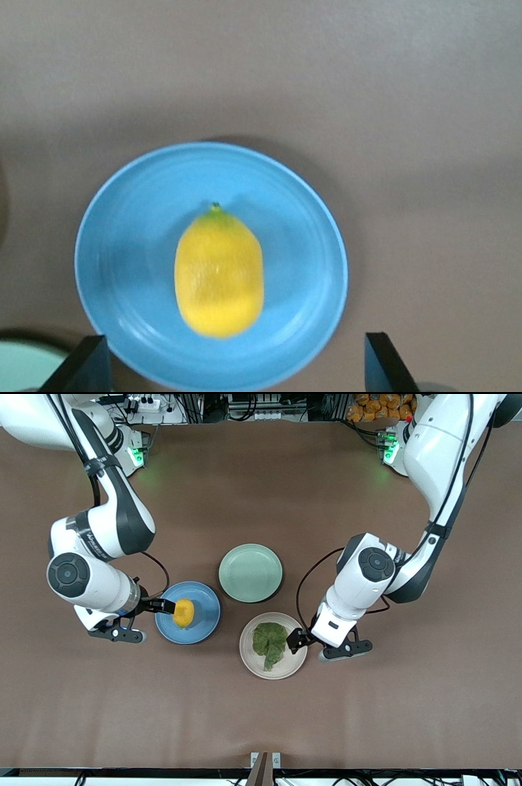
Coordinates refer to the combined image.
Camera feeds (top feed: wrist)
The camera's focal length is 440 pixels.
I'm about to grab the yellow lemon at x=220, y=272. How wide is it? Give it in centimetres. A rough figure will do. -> 6 centimetres
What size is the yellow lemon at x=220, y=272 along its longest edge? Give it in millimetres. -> 87 millimetres
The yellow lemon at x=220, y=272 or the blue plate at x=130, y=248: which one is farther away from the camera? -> The blue plate
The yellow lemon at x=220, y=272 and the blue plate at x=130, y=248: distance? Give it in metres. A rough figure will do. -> 0.09 metres
